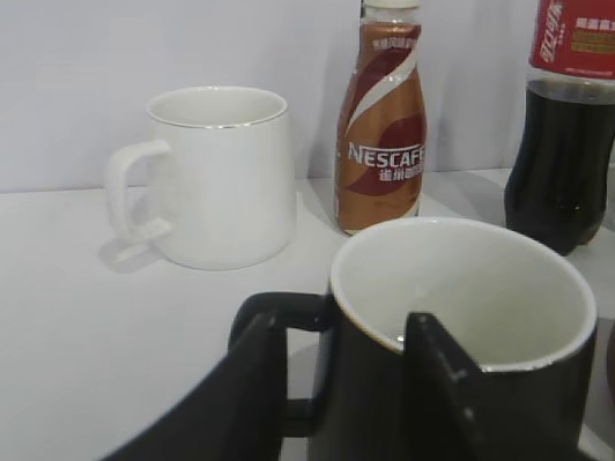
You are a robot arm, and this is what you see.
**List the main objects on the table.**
white mug, black mug, coffee bottle, cola bottle

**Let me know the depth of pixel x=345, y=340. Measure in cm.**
15.9 cm

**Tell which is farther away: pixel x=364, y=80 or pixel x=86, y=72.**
pixel x=86, y=72

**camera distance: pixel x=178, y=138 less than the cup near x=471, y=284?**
no

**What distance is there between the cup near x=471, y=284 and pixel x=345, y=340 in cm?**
7.1 cm

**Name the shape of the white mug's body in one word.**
Cylindrical

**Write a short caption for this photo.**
Two mugs and two bottled drinks stand on a white surface.

